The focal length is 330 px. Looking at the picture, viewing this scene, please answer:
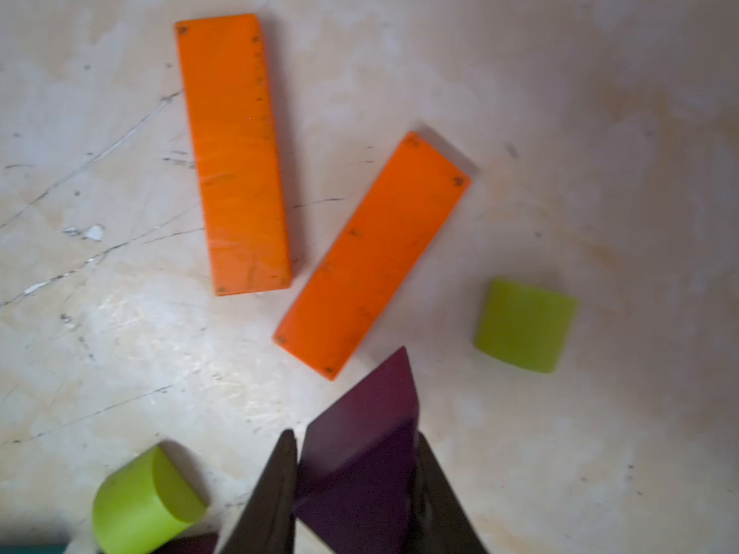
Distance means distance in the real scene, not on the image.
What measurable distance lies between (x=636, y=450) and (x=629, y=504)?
27mm

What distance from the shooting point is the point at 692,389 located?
0.590 ft

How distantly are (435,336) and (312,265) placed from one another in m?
0.063

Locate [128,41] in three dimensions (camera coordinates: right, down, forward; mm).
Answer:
(-91, -83, 115)

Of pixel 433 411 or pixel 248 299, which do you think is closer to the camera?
pixel 248 299

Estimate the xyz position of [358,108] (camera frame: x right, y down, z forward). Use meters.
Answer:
(-0.005, -0.064, 0.134)

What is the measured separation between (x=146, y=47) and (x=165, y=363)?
0.117 meters

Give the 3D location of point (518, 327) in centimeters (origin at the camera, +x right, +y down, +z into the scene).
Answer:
(6.0, 1.9, 14.5)

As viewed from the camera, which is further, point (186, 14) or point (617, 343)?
point (617, 343)

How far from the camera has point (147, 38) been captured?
0.382 ft

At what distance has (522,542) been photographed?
17.6 centimetres

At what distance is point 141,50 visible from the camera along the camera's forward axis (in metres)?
0.117

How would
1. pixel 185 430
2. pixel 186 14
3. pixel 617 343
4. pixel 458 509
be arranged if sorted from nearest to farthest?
pixel 458 509 < pixel 186 14 < pixel 185 430 < pixel 617 343

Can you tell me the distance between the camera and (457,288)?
153mm

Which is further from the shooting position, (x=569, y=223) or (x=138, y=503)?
(x=569, y=223)

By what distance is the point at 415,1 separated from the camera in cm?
13.2

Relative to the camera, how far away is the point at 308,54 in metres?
0.128

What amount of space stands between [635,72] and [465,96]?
0.246 feet

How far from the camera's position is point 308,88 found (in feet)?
0.426

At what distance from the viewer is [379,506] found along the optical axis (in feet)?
0.282

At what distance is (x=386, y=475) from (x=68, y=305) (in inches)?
5.38

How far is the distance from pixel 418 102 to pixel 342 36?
39 millimetres

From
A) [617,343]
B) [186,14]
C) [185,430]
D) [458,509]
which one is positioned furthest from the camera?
[617,343]
